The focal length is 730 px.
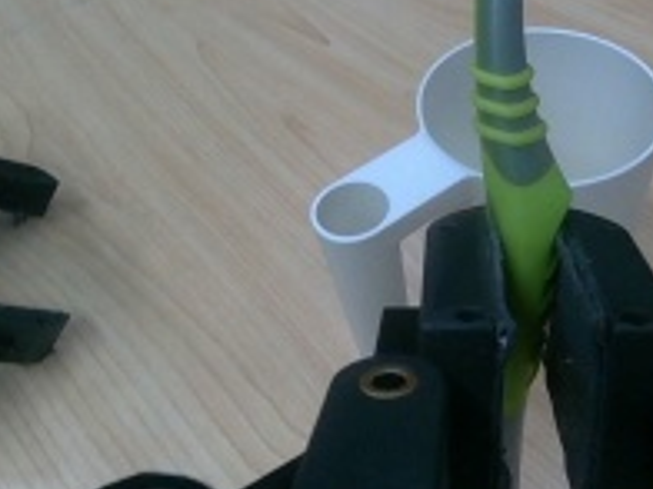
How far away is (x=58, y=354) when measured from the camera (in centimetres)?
31.0

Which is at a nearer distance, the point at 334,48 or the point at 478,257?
the point at 478,257

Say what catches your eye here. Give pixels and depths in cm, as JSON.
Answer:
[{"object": "toothbrush", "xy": [511, 154], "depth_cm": 9.2}]

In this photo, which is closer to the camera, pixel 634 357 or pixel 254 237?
pixel 634 357

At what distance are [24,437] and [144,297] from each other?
6.8 cm

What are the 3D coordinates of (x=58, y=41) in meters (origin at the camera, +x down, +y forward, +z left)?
(-0.119, 0.454, 0.154)

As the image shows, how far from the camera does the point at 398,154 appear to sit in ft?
0.677

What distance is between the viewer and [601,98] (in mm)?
239

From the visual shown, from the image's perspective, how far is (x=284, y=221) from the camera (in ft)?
1.095

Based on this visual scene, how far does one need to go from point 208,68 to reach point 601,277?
0.362 metres

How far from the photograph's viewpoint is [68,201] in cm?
36.6

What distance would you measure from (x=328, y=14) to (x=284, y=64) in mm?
49

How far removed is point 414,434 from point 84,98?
0.388m

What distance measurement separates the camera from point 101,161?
38.1 centimetres

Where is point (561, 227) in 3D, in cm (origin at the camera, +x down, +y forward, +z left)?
(-0.2, 9.8, -3.3)

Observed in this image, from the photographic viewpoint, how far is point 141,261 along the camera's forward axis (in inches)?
13.20

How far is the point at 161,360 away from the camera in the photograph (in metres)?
0.300

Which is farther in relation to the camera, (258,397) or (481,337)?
(258,397)
